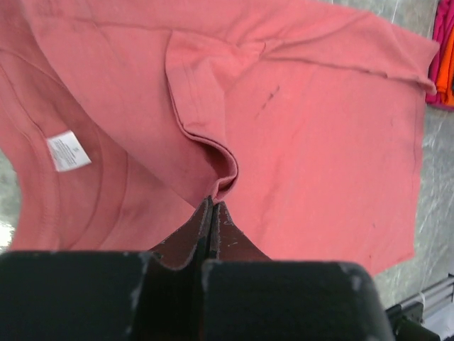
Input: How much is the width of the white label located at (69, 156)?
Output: approx. 0.9 inches
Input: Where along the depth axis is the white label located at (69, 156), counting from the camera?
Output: approx. 8.2 inches
